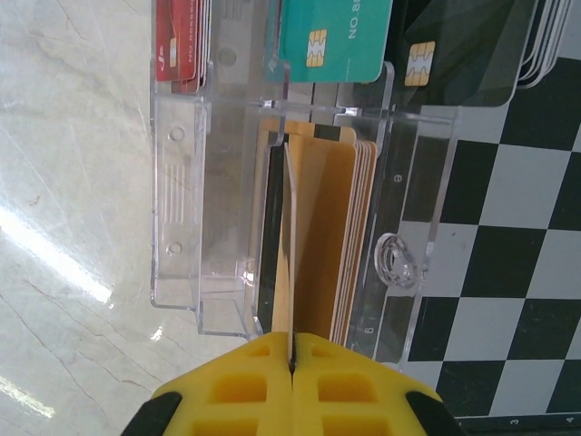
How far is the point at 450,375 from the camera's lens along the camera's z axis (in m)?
0.201

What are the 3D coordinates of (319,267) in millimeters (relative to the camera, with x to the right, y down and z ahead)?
(10, 15, 113)

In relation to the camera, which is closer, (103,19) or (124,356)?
(103,19)

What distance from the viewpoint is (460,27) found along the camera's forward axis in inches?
3.40

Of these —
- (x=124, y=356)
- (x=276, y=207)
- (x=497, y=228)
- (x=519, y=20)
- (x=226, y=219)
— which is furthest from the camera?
(x=124, y=356)

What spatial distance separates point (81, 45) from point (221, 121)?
8.9cm

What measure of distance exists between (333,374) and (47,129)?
0.178 meters

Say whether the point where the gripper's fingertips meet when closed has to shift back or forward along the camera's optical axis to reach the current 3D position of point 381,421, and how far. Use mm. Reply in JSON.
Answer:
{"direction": "back", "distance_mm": 36}

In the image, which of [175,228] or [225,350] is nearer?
[175,228]

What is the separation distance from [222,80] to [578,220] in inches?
7.46

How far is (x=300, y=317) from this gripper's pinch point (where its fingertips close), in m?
0.029

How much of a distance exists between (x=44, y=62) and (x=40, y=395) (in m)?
0.189

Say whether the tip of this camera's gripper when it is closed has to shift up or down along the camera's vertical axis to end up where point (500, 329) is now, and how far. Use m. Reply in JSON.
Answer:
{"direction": "down", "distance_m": 0.026}

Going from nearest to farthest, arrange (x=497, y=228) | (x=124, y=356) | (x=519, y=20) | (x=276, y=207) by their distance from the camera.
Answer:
(x=519, y=20)
(x=276, y=207)
(x=497, y=228)
(x=124, y=356)

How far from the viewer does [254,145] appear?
0.464ft

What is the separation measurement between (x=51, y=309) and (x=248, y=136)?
0.155 meters

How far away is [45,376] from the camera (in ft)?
0.687

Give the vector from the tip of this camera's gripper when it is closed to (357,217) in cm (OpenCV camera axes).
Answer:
(1.9, -3.6, 0.9)

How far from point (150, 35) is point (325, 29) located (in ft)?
0.325

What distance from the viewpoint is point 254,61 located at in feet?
0.432

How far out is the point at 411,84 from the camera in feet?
0.324

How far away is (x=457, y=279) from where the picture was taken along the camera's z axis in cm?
18.3

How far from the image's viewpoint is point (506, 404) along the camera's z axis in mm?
214

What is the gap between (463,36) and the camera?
0.086 m

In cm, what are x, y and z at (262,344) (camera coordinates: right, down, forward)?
(-0.5, 2.9, 8.2)

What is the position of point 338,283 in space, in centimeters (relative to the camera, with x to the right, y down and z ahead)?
(1.6, 1.9, 10.7)

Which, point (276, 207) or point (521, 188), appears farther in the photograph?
point (521, 188)
